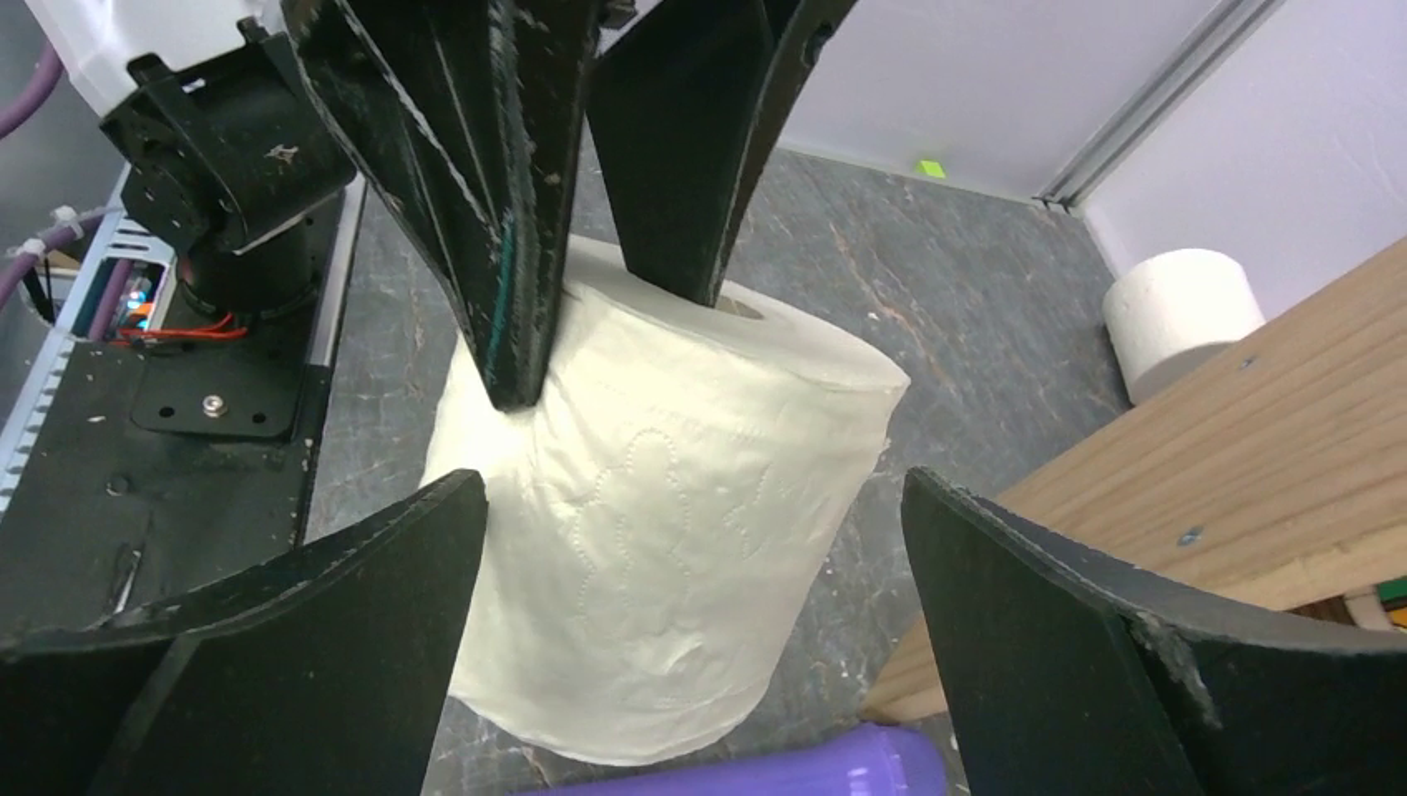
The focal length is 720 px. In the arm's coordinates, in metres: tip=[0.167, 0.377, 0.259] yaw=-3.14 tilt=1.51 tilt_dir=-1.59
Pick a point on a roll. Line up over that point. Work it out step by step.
Roll: at (676, 473)
Going straight down, the gripper lands at: (694, 482)
Gap right in the image ≈ -0.007 m
Gap up in the image ≈ -0.003 m
Image right, in the arm's axes = (cos(yaw), sin(yaw)) = (cos(-3.14), sin(-3.14)) = (-1.000, -0.002)
Image up, in the arm's axes = (-sin(yaw), cos(yaw)) = (0.002, -1.000)
Move = gap right × image right + gap up × image up = -0.007 × (-1.000, -0.002) + (-0.003) × (0.002, -1.000) = (0.007, 0.003) m
Goal = tip + move = (0.167, 0.377) + (0.007, 0.003) = (0.174, 0.380) m
Distance to move = √(0.007² + 0.003²) = 0.008 m
Lined up before the move (within 0.02 m)? 0.008 < 0.02, so yes
